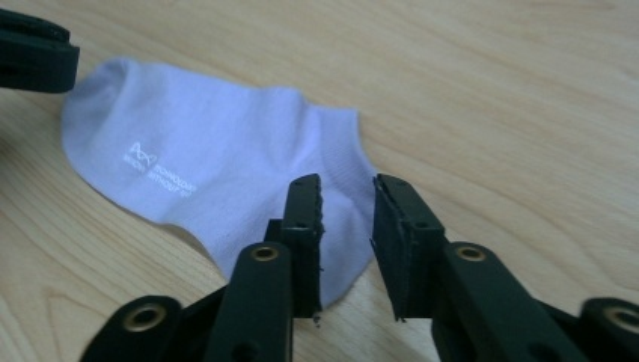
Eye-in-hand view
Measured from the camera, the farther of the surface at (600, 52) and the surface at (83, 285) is the surface at (600, 52).
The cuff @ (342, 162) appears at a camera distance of 0.135 m.
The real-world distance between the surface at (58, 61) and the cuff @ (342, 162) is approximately 0.139 m.
